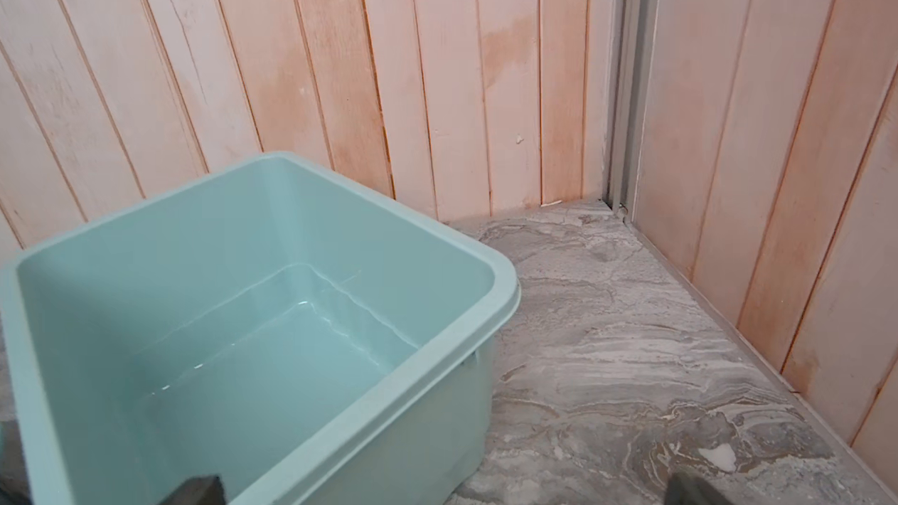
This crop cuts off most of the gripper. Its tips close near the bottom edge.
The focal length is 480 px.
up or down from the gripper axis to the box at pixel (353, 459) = down
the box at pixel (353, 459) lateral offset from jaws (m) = 0.040 to the left
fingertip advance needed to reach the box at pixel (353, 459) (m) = 0.073
